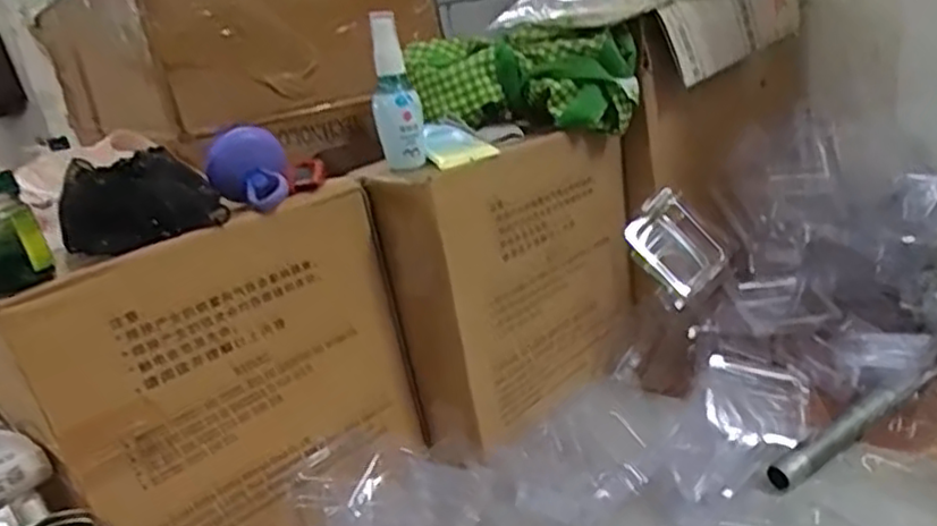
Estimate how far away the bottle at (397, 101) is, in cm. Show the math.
Edge pixels: (382, 11), (404, 171)
Actual span ≈ 13.6 cm
Span in the image = √((404 - 382)² + (171 - 11)²) = 162 px
Focal length ≈ 760 px
Depth = focal length × actual span / span in the image = 760 × 13.6 / 162 = 63.8 cm
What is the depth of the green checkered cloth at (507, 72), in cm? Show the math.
Edge pixels: (413, 85), (637, 79)
Actual span ≈ 21.5 cm
Span in the image = √((637 - 413)² + (85 - 79)²) = 224 px
Depth = focal length × actual span / span in the image = 760 × 21.5 / 224 = 72.9 cm
